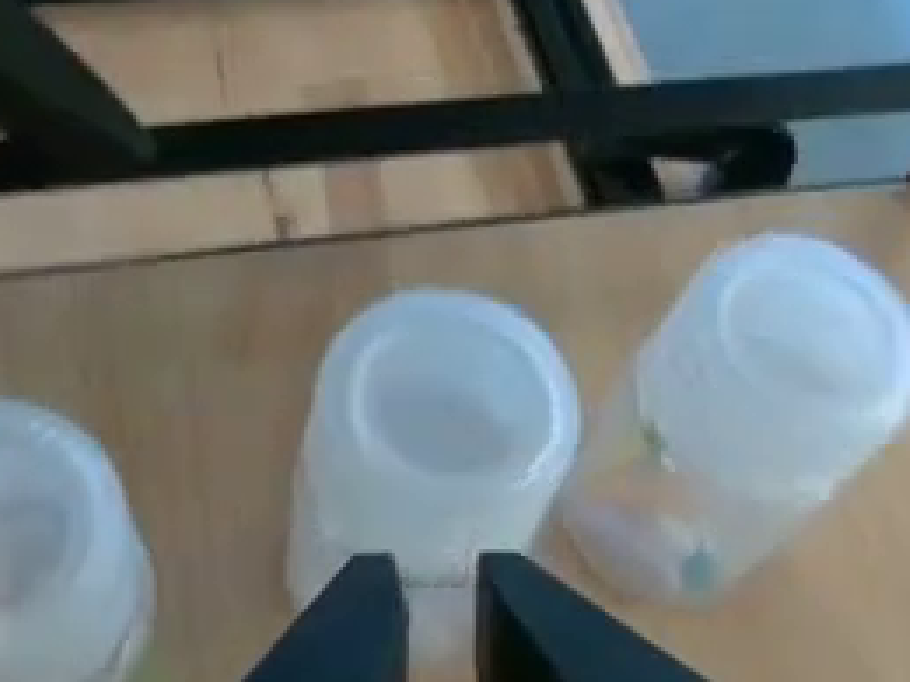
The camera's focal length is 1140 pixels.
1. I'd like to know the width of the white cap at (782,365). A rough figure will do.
3 cm
